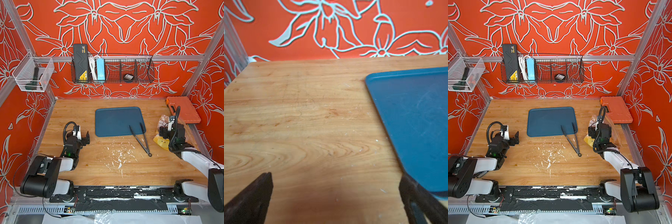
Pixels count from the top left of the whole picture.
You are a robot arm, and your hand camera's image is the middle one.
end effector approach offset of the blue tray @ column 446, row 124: 12 cm.
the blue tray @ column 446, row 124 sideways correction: Right by 20 cm.
